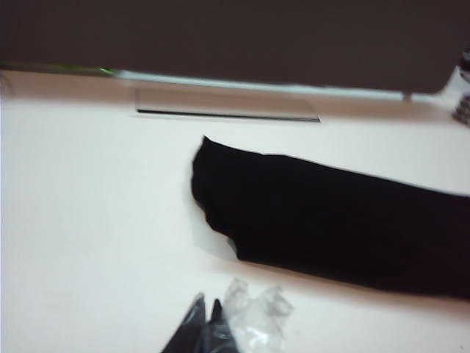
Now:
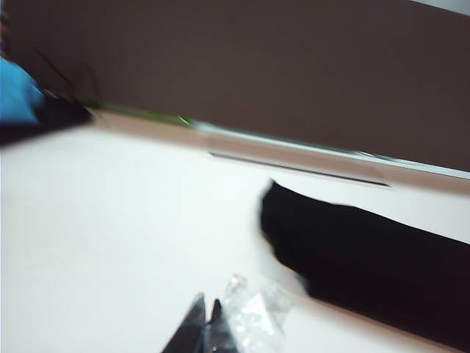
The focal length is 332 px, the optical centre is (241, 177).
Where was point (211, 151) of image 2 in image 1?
[137, 106]
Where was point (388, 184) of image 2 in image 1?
[318, 119]
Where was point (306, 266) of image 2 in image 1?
[236, 232]
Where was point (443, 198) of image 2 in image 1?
[368, 126]
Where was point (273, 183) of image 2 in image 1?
[204, 139]
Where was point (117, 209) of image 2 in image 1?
[38, 200]
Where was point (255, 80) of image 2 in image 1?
[173, 17]
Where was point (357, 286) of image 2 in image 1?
[281, 242]
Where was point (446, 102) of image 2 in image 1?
[372, 26]
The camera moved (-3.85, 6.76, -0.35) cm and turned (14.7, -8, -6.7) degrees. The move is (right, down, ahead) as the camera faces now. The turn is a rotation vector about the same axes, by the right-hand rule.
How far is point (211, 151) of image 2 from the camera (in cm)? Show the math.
Same point in image 1: (137, 106)
Lens distortion: small
Without the rotation = (137, 106) rotated by (-14.7, 8, 6.7) degrees = (192, 185)
Disparity in y = 185 - 151 = 34 px
Pixels from centre = 185 - 177 = 8 px
Depth = (focal length * move down - pixels from centre * move ahead) / disparity = (332 * 6.76 - 8 * (-0.35)) / 34 = (2244.32 - (-2.8)) / 34 = 2247.12 / 34 = 66.1 cm
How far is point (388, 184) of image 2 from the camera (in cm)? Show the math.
Same point in image 1: (318, 119)
Lens distortion: small
Without the rotation = (318, 119) rotated by (-14.7, 8, 6.7) degrees = (370, 217)
Disparity in y = 217 - 184 = 33 px
Pixels from centre = 217 - 177 = 40 px
Depth = (focal length * move down - pixels from centre * move ahead) / disparity = (332 * 6.76 - 40 * (-0.35)) / 33 = (2244.32 - (-14)) / 33 = 2258.32 / 33 = 68.4 cm
